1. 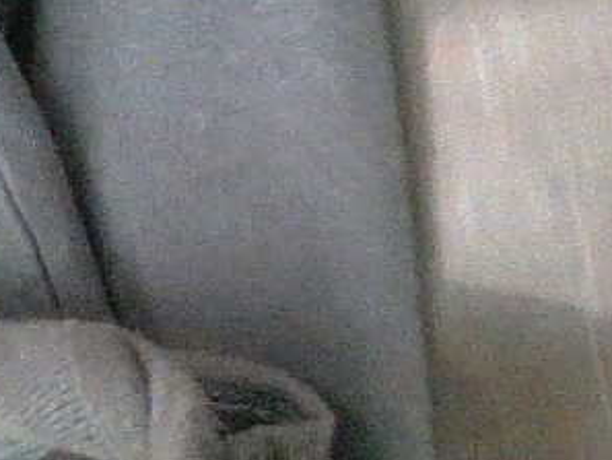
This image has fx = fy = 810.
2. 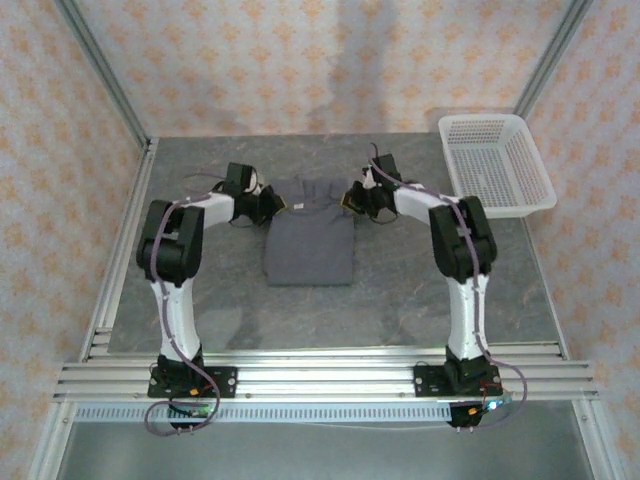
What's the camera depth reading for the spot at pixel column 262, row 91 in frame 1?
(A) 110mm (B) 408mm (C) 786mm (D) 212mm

A

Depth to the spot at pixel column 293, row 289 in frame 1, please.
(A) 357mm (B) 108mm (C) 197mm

B

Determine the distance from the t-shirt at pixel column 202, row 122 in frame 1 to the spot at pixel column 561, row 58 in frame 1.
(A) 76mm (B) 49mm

B

